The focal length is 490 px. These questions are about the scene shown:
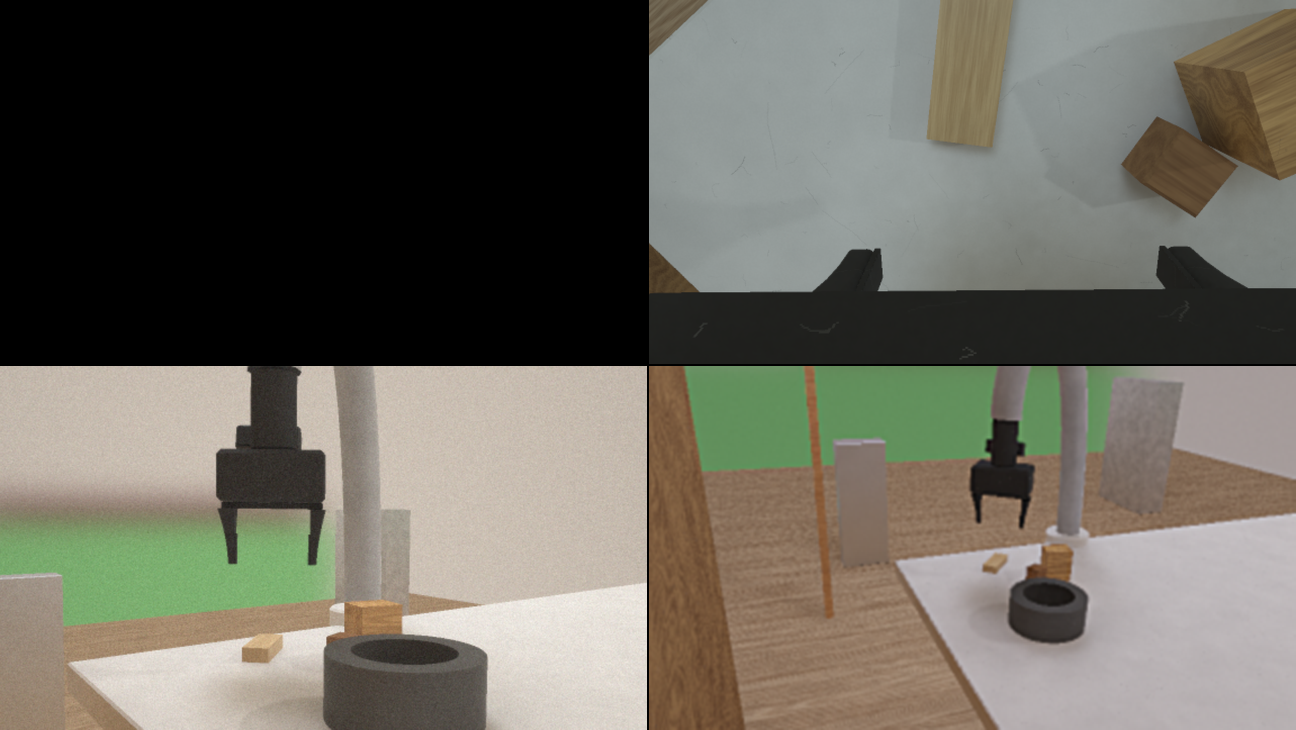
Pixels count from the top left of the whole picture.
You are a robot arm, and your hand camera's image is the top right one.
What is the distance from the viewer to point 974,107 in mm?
190

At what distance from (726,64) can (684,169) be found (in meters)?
0.052

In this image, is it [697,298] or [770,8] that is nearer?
[697,298]

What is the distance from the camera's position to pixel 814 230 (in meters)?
0.222

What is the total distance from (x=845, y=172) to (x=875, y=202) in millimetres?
19

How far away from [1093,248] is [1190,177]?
0.193ft

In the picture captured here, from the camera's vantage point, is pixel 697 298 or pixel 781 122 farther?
pixel 781 122

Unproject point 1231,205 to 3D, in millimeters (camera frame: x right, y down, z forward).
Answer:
(115, 11, 215)

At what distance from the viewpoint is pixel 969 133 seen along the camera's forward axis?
0.193 metres

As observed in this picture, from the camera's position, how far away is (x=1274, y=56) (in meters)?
0.145

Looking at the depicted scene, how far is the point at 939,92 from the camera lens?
7.41 inches

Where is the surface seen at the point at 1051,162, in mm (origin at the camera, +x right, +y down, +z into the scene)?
(34, -9, 211)

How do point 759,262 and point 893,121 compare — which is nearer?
point 893,121

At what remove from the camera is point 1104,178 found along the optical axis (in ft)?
0.697

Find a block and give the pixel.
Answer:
[1178, 166]

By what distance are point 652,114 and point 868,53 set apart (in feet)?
0.318

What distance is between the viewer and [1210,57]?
0.178 meters

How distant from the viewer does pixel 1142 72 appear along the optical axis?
7.84 inches
